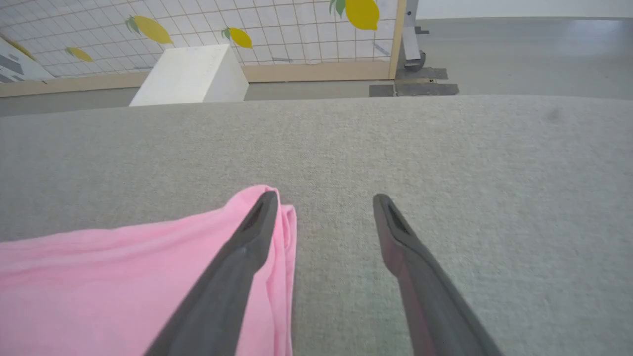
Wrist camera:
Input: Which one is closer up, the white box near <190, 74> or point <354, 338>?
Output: point <354, 338>
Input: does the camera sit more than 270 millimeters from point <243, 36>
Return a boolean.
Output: True
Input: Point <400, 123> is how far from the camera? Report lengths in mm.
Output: 214
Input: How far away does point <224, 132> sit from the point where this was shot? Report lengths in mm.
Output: 235
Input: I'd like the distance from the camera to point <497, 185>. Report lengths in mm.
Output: 171
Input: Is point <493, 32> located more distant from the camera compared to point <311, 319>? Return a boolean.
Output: True
